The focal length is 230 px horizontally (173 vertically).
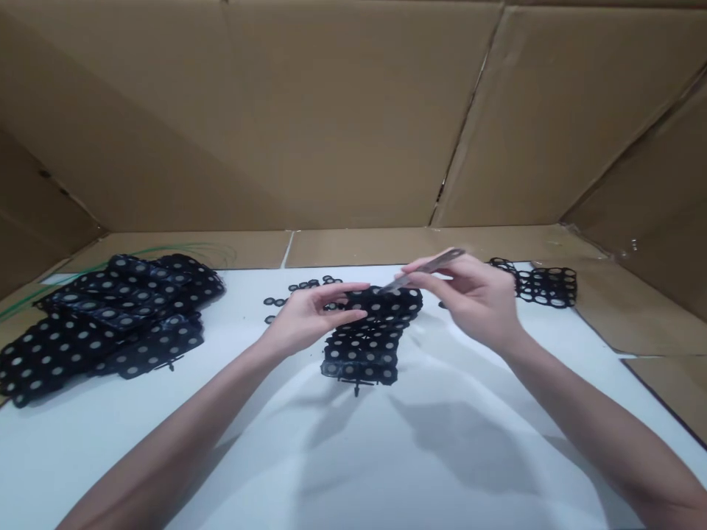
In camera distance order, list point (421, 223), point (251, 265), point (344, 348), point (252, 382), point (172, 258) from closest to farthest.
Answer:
point (252, 382)
point (344, 348)
point (172, 258)
point (251, 265)
point (421, 223)

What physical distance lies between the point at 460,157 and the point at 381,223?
241 mm

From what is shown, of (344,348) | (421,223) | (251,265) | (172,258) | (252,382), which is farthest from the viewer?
(421,223)

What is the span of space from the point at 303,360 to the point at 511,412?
259 millimetres

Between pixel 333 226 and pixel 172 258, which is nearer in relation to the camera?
pixel 172 258

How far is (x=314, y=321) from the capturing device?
0.710ft

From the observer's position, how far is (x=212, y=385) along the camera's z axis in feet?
0.65

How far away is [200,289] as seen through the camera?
38.2cm

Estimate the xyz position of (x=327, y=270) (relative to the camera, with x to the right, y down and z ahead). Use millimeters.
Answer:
(-52, 16, 467)

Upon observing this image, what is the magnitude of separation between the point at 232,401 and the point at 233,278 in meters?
0.30

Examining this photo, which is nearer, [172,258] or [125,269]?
[125,269]

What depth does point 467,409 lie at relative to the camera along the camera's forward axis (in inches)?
10.40

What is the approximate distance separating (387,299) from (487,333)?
4.79 inches

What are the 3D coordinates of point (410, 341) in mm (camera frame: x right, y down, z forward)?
(84, 147, 335)

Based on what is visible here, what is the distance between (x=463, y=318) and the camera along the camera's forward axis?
0.560ft

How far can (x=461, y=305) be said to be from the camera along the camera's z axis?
17.0 cm

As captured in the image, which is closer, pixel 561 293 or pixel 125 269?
pixel 125 269

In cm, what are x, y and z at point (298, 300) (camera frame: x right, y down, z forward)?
(-5.4, 4.7, 23.0)

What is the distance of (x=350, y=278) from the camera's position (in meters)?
0.45

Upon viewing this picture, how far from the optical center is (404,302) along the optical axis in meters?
0.28

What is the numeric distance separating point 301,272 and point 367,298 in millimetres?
239

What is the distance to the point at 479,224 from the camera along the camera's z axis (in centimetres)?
58.7

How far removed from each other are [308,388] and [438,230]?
50.5 centimetres
